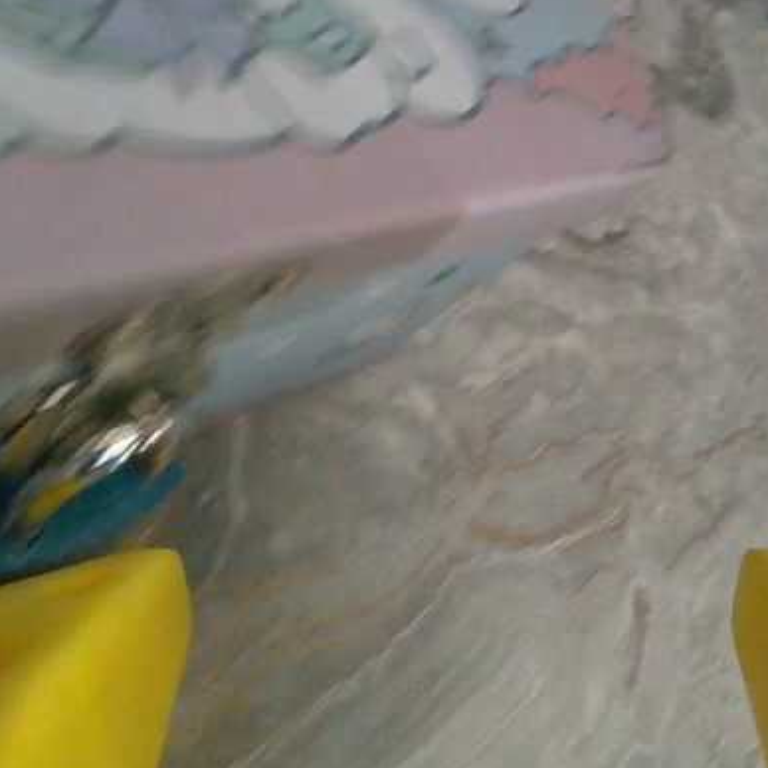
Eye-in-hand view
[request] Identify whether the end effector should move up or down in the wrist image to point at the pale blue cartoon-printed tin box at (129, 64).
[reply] Direction: up.
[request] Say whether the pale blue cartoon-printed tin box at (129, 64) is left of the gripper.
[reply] Yes
